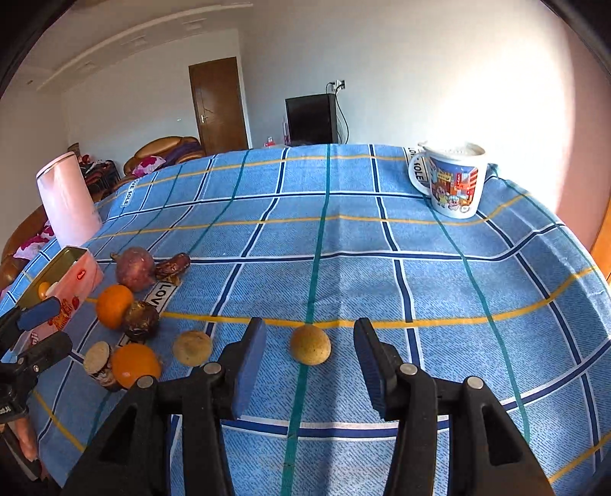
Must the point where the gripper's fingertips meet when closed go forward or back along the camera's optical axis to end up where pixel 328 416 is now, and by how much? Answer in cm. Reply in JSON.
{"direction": "back", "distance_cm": 1.9}

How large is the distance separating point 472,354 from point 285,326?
0.143 metres

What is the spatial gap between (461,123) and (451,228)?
3.003 ft

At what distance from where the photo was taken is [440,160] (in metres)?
0.239

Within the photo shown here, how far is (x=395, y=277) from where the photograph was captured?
19.8 centimetres

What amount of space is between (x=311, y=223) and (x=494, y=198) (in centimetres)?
27.6

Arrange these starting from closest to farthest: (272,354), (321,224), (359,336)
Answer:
1. (359,336)
2. (272,354)
3. (321,224)

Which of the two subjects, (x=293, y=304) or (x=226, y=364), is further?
(x=293, y=304)

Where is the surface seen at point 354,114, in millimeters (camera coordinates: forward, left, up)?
(1360, -319, 1019)

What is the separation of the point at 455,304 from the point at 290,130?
2181 millimetres

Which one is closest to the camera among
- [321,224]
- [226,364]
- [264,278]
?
[226,364]

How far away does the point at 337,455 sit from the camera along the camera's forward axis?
0.295 feet

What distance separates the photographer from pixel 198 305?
7.53 inches

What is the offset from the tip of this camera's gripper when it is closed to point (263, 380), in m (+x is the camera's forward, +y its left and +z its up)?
(0.005, 0.030, -0.039)

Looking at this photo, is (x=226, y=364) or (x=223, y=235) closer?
(x=226, y=364)

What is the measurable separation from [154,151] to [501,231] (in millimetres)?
4052

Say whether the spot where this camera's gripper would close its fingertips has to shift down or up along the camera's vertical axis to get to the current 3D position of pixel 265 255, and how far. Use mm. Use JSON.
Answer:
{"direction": "up", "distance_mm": 45}

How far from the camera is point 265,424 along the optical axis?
0.110 metres

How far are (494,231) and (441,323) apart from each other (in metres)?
0.174

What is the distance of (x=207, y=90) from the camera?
3.045 meters

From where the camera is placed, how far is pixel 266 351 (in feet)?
0.497

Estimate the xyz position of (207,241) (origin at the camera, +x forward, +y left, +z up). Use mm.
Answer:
(277, 126, 27)

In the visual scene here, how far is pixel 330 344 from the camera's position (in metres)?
0.151

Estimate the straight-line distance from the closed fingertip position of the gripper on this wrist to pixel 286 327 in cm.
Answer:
4.3

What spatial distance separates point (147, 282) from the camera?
0.206 m

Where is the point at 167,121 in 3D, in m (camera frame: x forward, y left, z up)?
(2.974, 2.448, 2.461)

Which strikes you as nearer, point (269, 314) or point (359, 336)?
point (359, 336)
